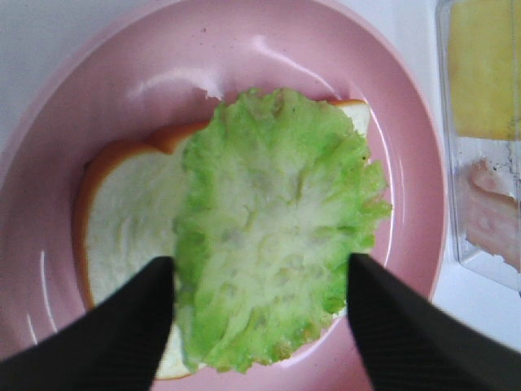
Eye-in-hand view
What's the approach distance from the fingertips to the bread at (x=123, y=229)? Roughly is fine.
About 2 cm.

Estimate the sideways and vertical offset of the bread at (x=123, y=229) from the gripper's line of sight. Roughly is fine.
5 cm to the left; 1 cm up.

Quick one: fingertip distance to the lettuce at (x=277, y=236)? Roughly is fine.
About 5 cm.

